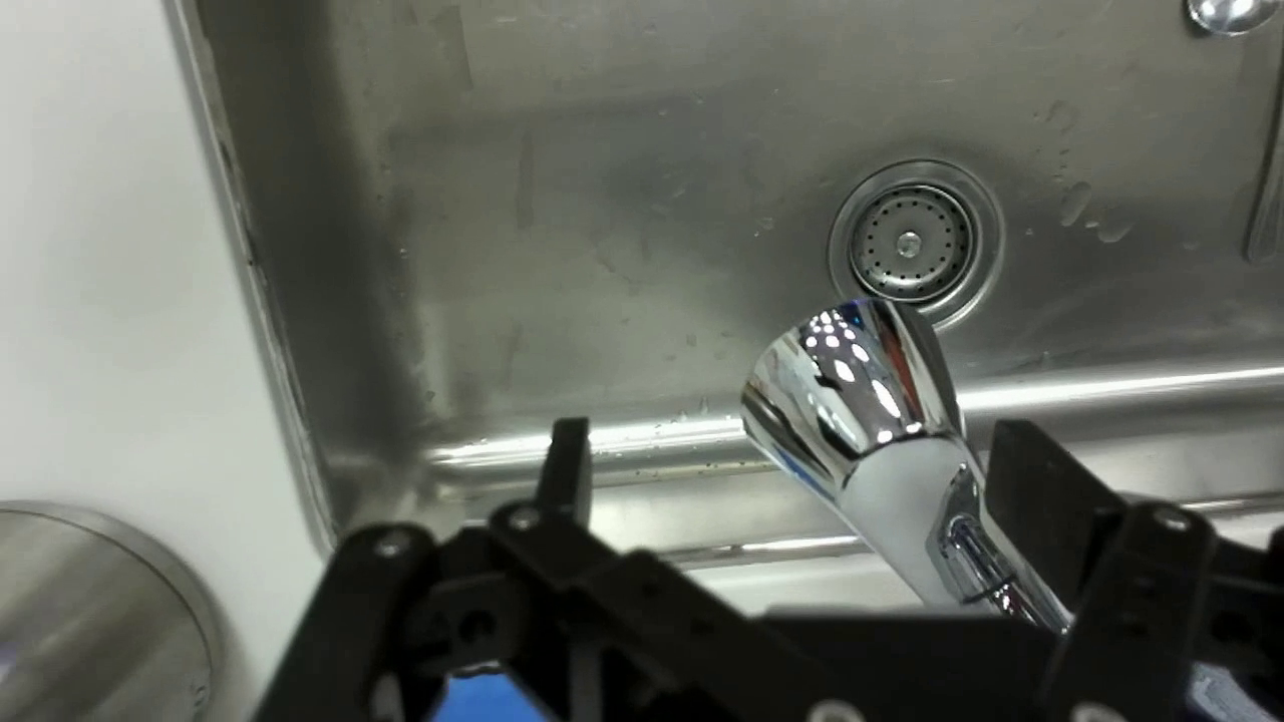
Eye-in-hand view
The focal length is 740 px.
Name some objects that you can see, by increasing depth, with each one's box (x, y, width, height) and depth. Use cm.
1. metal sink: [181, 0, 1103, 561]; 47.8 cm
2. metal sink strainer: [851, 185, 123, 117]; 48.9 cm

